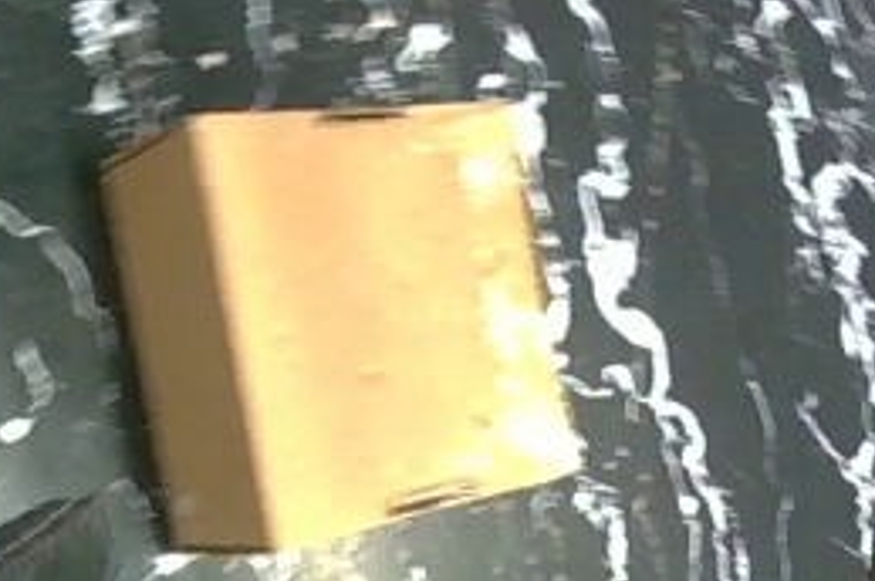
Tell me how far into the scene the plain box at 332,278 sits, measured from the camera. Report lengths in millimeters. ~345 mm
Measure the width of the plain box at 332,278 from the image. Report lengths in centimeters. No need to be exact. ~12 cm
